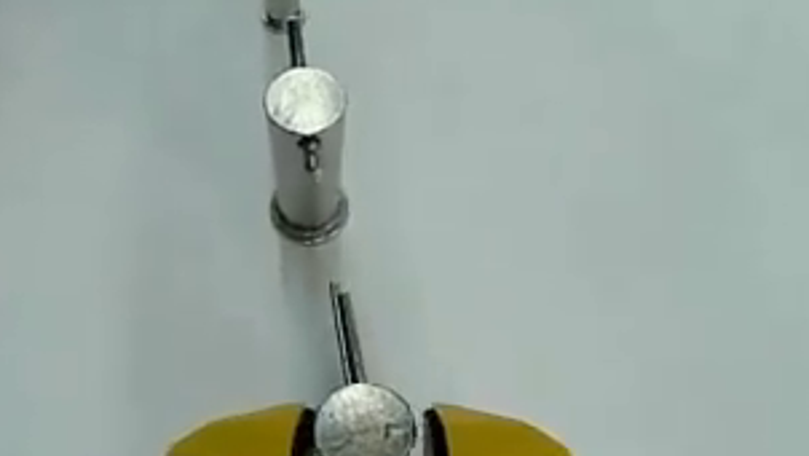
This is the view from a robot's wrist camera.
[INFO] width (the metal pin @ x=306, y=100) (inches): 0.7
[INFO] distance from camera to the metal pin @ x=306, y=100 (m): 0.133
